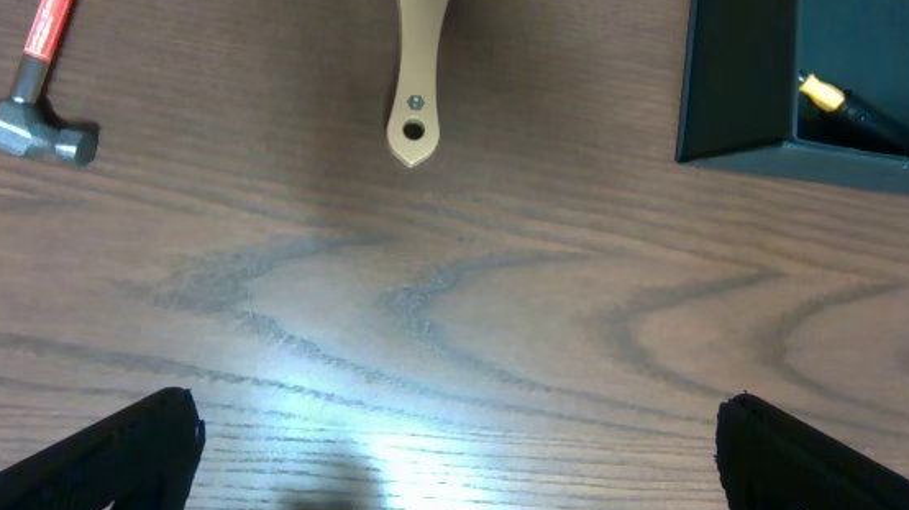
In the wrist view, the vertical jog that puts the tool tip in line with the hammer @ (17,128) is 1.3cm up.
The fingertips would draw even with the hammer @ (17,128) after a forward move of 15.2cm.
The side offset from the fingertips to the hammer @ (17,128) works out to 19.0cm to the left.
